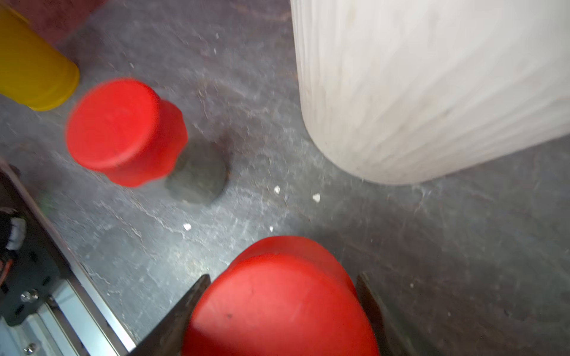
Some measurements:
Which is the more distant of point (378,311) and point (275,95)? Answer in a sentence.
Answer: That's point (275,95).
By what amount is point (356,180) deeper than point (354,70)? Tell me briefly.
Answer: Approximately 12.8 cm.
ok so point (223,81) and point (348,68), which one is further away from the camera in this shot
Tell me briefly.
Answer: Point (223,81), by depth.
